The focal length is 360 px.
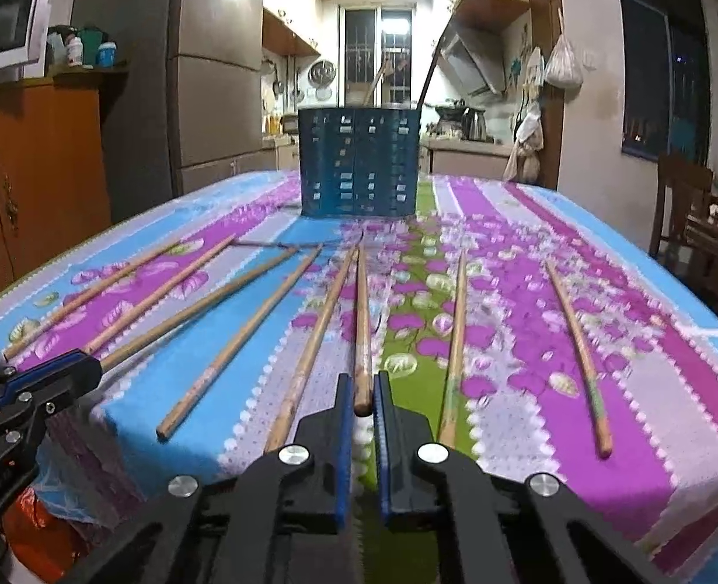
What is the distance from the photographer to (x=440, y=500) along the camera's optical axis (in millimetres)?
67

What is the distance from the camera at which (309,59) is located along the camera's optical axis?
3077 millimetres

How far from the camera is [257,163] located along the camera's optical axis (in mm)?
1381

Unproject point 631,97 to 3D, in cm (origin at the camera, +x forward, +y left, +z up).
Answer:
(119.9, -135.8, 98.6)

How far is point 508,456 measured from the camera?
12.9 cm

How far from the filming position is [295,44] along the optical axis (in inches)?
101.18

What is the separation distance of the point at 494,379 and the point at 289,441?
108mm

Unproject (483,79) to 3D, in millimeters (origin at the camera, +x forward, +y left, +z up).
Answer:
(2028, -842, 1458)

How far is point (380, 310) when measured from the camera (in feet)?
0.78

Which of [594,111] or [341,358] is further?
[594,111]

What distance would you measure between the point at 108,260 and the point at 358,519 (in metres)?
0.38

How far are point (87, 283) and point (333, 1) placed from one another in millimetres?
3946

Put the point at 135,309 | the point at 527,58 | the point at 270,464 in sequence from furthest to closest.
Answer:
the point at 527,58 > the point at 135,309 > the point at 270,464

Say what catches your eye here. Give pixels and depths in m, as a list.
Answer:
- blue perforated holder (358, 162): 0.407 m

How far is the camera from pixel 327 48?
3.05 meters

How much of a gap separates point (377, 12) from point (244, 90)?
2.81m

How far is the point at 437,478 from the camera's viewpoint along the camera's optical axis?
7.2 centimetres

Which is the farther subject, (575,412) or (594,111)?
(594,111)
